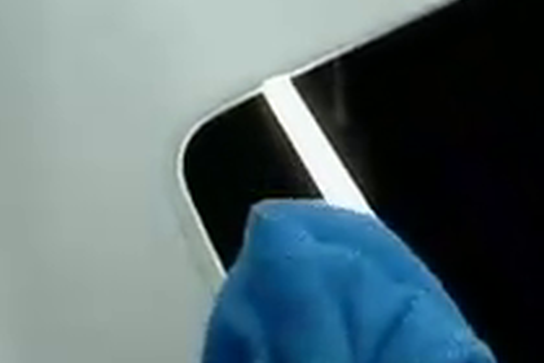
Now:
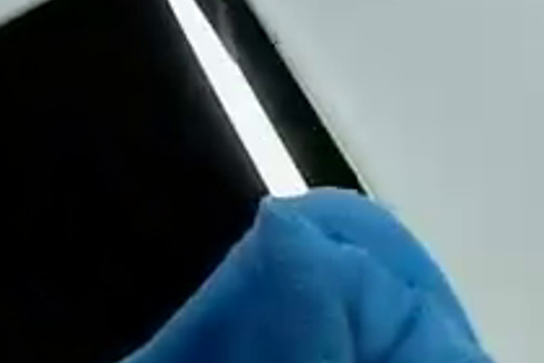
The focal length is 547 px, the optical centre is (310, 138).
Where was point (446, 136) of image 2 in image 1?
out of view
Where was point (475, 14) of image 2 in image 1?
out of view
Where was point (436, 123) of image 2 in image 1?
out of view
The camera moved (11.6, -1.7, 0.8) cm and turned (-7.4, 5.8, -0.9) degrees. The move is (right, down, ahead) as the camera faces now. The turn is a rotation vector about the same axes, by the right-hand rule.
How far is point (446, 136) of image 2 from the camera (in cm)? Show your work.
In image 1: out of view, so can't triangulate
Depth by eye ≈ 16.1 cm
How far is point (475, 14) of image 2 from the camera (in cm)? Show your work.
In image 1: out of view, so can't triangulate
Depth by eye ≈ 17.9 cm
